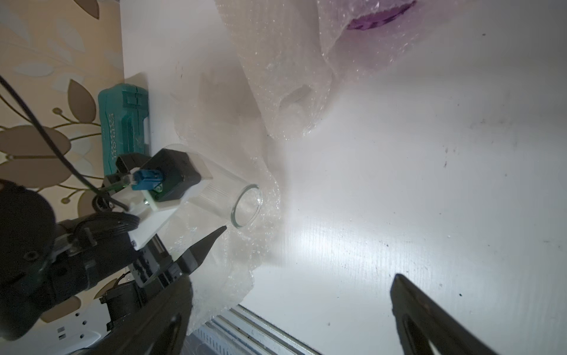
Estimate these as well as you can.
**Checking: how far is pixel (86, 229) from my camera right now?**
18.3cm

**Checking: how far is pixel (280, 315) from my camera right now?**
32.2cm

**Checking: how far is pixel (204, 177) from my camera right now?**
19.4cm

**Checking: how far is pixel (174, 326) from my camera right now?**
8.5cm

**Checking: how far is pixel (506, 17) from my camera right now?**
16.8cm

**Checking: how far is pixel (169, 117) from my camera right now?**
45.5cm

